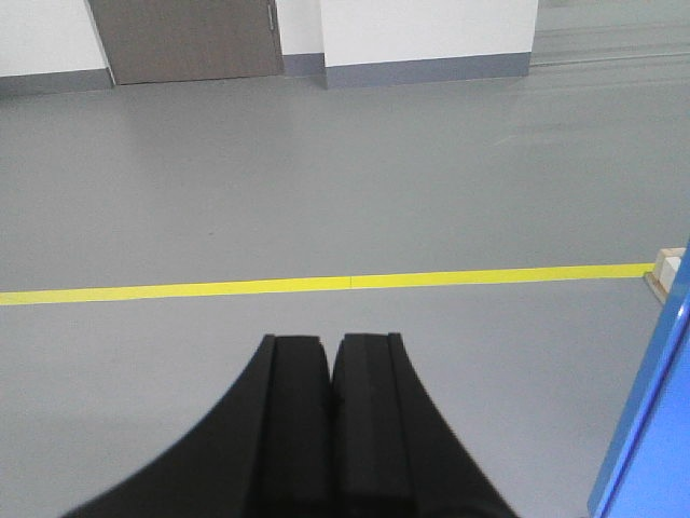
Q1. Give the depth of point (663, 223) relative to the camera. Tell me briefly.
A1. 1.55 m.

Q2. Out of point (340, 418) and point (28, 365), which one is the farther away? Tell me briefly.
A2. Point (28, 365) is the more distant one.

Q3. Estimate the distance that separates point (603, 350) and point (292, 175). Tell me briefly.
A3. About 1.19 m.

Q4. I'd like to know which is nearer the camera: point (112, 455) or point (292, 175). Tell me briefly.
A4. Point (112, 455), it seems.

Q5. distance from camera to point (603, 350)? Tell me briefly.
A5. Roughly 1.21 m.

